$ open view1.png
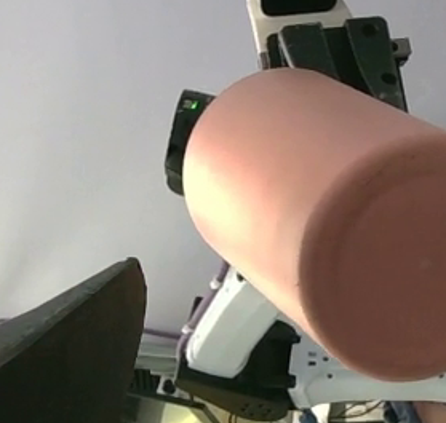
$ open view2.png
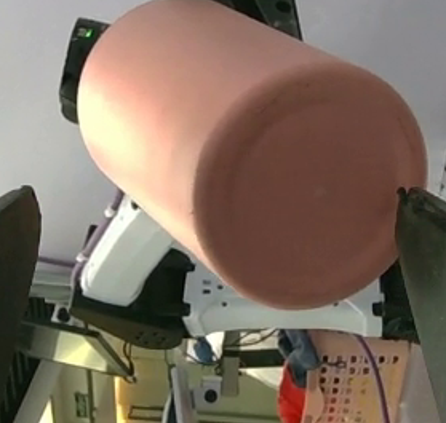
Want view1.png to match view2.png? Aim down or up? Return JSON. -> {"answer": "down"}
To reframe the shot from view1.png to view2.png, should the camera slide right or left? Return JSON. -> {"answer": "right"}
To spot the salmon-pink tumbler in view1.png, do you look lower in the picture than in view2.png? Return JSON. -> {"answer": "yes"}
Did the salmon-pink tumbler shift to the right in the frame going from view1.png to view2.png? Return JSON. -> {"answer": "no"}
